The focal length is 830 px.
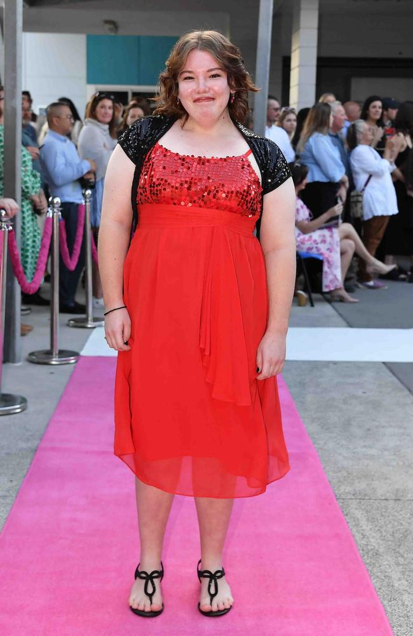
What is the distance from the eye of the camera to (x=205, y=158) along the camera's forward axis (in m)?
2.31

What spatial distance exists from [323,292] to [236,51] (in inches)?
242

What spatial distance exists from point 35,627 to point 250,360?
39.6 inches

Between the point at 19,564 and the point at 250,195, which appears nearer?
the point at 250,195

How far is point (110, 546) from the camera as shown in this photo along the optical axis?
2967 mm

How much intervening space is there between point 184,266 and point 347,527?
1.42 metres

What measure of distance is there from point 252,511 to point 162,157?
1608 mm

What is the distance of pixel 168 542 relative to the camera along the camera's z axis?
3.02 meters

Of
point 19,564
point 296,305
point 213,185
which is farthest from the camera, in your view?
point 296,305

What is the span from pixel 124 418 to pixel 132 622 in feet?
2.02

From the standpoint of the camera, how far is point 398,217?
10.1 metres

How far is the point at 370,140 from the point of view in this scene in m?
9.10

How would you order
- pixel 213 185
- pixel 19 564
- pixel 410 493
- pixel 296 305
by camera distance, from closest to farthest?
1. pixel 213 185
2. pixel 19 564
3. pixel 410 493
4. pixel 296 305

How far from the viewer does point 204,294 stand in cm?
234

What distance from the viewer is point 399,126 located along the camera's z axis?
984cm

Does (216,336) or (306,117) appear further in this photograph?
(306,117)

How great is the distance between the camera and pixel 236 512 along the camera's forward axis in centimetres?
330

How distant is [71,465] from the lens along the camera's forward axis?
377 centimetres

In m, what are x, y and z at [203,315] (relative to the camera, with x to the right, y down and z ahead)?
(-0.01, -0.01, 2.34)

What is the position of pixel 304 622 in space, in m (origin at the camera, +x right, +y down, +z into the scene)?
(0.30, 0.92, 2.52)

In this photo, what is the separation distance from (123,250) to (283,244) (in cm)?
47

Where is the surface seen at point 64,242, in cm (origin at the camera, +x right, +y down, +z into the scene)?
(-105, -56, 618)

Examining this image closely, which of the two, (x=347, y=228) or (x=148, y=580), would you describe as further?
(x=347, y=228)
